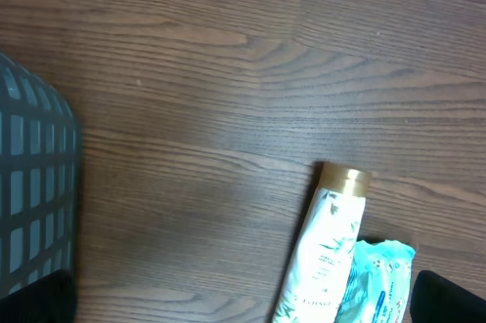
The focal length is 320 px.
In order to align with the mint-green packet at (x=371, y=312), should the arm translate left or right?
Right
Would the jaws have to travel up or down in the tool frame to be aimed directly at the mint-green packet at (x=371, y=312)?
Down
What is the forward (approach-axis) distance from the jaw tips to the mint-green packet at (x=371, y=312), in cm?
16.3 cm
